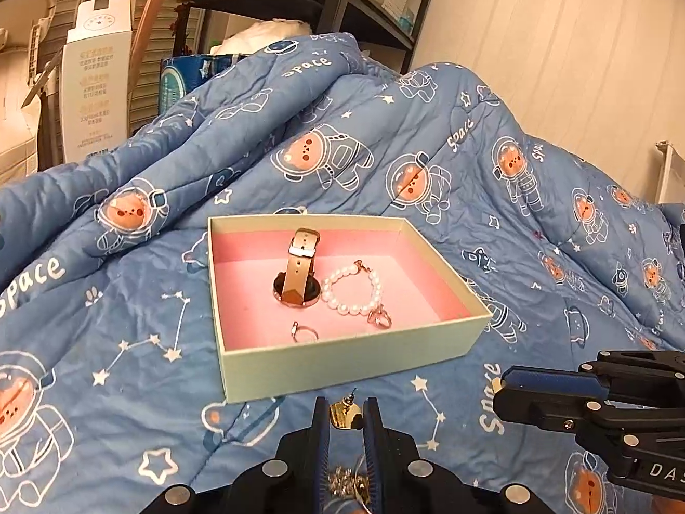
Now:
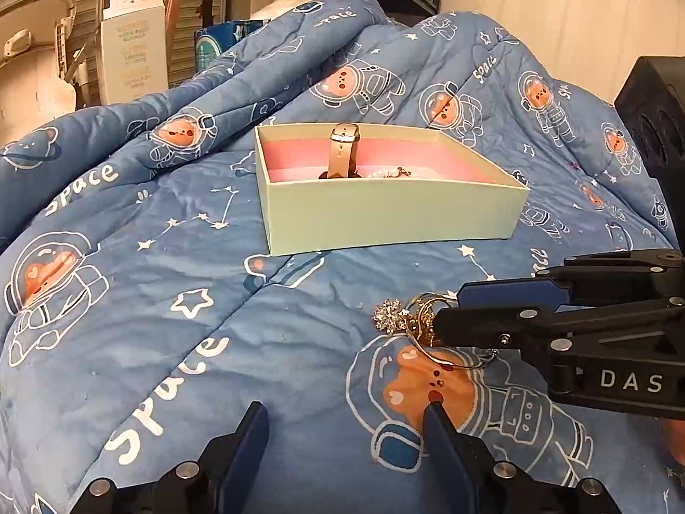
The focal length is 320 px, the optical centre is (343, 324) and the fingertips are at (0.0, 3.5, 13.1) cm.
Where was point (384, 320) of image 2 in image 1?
[336, 488]
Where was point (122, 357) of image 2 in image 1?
out of view
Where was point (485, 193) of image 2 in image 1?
[445, 328]
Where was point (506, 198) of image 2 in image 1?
[467, 329]
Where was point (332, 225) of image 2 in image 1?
[287, 378]
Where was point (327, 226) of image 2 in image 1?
[281, 379]
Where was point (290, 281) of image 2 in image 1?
[247, 438]
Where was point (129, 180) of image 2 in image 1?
[77, 275]
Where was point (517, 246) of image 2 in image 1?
[472, 365]
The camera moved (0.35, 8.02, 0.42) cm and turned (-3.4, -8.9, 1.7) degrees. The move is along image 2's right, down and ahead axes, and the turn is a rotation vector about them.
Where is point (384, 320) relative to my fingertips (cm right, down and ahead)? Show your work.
Same point in image 1: (336, 488)
Lens distortion: too large to triangulate
Estimated depth ≈ 15.6 cm
Right of the camera = (x - centre x) × depth / focal length = (384 - 343) × 15.6 / 320 = 2.0 cm
Down from the camera = (y - centre y) × depth / focal length = (320 - 324) × 15.6 / 320 = -0.2 cm
Offset = (right, down, depth) - fingertips = (2.0, -0.2, 15.6) - (0.0, 3.5, 13.1) = (2.0, -3.7, 2.5) cm
Is that point where the fingertips would close? no
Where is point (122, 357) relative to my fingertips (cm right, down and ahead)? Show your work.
Same point in image 1: out of view, so can't triangulate
Estimated depth ≈ 11.9 cm
Right of the camera ≈ -10.0 cm
Down from the camera ≈ 1.5 cm
Offset = (right, down, depth) - fingertips = (-10.0, 1.5, 11.9) - (0.0, 3.5, 13.1) = (-10.0, -2.0, -1.2) cm
Is that point where the fingertips would close? no
